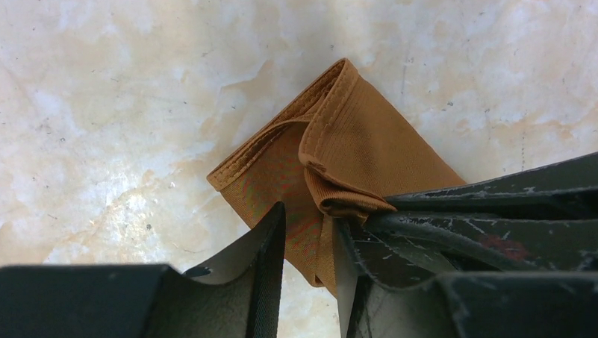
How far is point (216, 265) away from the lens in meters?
0.080

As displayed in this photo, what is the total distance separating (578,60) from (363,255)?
185mm

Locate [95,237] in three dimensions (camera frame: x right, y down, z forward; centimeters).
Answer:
(-10.1, 3.4, 16.3)

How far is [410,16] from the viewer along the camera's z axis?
16.3 cm

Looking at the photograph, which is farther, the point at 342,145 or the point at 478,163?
the point at 478,163

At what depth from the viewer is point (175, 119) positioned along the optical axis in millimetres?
159

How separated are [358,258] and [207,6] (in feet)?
0.446

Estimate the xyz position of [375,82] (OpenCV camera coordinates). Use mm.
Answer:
(40, -45, 165)

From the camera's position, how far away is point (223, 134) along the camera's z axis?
16.2 centimetres

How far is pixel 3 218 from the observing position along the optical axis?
15.7 centimetres

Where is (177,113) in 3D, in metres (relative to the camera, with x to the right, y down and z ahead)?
(-0.059, -0.027, 0.159)

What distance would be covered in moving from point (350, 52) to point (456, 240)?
0.377ft

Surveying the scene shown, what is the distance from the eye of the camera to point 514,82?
17.2 cm

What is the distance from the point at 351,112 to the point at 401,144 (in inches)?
1.15

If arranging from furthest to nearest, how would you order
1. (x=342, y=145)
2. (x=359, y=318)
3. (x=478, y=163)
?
(x=478, y=163) → (x=342, y=145) → (x=359, y=318)

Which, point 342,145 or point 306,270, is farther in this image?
point 306,270

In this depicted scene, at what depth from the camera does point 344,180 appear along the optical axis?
12.5 cm

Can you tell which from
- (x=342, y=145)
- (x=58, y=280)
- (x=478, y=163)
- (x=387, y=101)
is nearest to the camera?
(x=58, y=280)

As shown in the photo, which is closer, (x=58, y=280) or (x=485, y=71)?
(x=58, y=280)

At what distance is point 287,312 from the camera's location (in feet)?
0.583

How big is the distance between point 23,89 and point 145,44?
5.9cm

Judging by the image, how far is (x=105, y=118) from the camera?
0.156 m

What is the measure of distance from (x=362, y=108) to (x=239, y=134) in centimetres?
6.2
